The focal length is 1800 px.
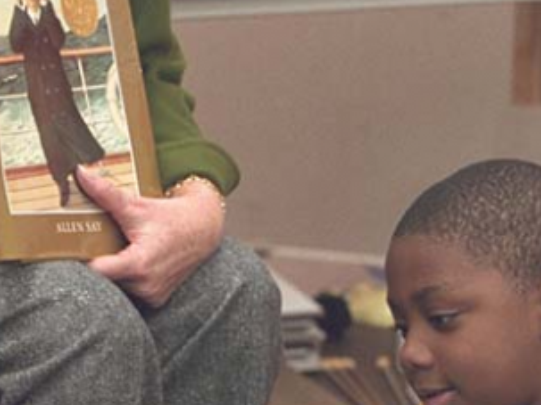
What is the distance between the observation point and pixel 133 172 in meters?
1.93

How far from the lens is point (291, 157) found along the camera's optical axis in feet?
14.5

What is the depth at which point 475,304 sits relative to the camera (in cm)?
173

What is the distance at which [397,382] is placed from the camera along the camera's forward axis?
3200 mm

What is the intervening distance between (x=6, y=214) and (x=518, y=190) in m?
0.51

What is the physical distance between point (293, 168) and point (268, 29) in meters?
0.35

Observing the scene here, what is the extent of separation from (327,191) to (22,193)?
2673 mm

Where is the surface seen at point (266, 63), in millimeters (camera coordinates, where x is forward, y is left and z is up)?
(4340, 9, 335)

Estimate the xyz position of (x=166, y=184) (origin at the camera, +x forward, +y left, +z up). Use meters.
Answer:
(1.98, 0.11, 0.02)

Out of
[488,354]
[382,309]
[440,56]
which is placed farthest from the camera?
[440,56]

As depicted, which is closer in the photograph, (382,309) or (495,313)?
(495,313)

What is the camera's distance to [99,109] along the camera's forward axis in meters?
1.91

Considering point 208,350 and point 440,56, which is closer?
point 208,350

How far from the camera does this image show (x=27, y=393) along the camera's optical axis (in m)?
1.68

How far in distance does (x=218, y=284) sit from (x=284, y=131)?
2.53 metres

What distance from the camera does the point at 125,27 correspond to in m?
1.96

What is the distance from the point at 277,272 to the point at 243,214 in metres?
0.25

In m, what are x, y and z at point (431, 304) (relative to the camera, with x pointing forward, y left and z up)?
(1.74, -0.15, -0.10)

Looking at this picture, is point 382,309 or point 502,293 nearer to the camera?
point 502,293

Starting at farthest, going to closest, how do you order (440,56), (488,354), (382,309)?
(440,56)
(382,309)
(488,354)

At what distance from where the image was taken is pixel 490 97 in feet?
14.3

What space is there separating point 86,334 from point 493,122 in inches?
111

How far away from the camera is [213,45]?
4.32m
